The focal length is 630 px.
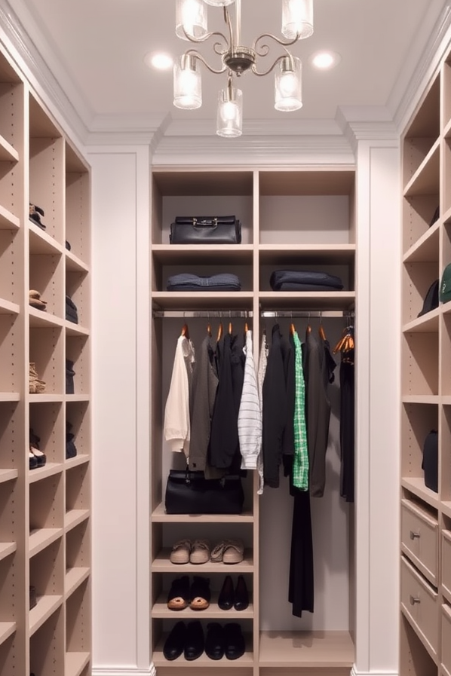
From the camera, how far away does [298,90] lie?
175 centimetres

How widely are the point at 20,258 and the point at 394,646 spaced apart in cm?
225

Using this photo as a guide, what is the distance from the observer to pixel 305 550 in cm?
299

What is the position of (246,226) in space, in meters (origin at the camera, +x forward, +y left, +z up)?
(3.48, -0.12, 0.59)

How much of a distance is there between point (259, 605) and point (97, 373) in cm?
146

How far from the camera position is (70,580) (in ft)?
8.66

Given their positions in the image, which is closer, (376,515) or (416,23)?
(416,23)

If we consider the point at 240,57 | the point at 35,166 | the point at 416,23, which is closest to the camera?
the point at 240,57

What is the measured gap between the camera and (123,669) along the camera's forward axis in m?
2.81

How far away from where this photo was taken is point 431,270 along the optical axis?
2808 mm

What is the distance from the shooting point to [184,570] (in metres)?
2.87

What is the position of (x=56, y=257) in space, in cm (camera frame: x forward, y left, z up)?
(265, 68, 32)

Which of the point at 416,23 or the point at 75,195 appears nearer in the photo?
the point at 416,23

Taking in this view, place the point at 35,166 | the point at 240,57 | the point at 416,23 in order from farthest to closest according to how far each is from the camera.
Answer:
the point at 35,166 → the point at 416,23 → the point at 240,57

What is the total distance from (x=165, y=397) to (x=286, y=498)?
0.84 meters

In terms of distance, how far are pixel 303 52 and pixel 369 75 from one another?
0.34 meters

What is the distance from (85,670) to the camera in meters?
2.79

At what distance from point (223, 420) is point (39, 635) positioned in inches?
46.4

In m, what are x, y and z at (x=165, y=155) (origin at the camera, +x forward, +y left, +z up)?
(3.14, 0.28, 0.86)

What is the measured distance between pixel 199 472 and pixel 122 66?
1786 mm

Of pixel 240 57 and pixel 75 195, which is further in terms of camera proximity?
pixel 75 195

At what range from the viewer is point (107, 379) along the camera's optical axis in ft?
9.78

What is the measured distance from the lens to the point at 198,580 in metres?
3.10
